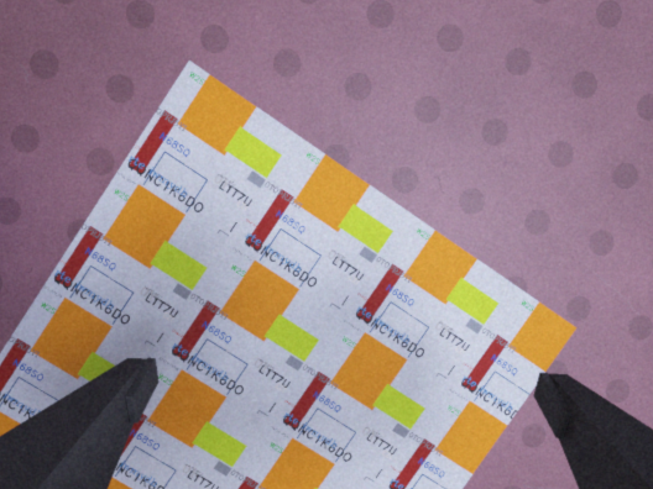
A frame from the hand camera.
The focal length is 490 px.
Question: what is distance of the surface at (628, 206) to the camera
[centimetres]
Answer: 22.5 centimetres

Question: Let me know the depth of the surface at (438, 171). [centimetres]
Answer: 22.0 centimetres

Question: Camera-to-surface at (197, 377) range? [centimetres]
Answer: 22.2 centimetres

